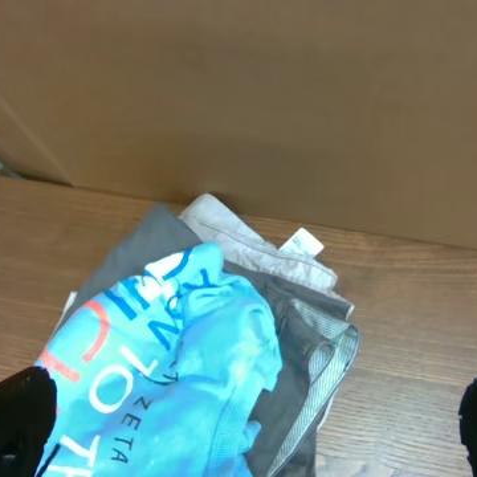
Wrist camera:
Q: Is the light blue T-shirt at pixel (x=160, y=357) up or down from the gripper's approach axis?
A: down
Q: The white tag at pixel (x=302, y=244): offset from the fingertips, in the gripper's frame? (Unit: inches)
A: right: 2.0 inches / down: 6.4 inches / forward: 15.6 inches
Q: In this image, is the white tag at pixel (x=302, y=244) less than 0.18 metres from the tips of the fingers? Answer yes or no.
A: no
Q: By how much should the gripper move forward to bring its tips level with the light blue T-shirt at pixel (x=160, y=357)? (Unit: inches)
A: 8.3 inches
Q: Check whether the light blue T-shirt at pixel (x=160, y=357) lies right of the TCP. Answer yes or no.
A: no
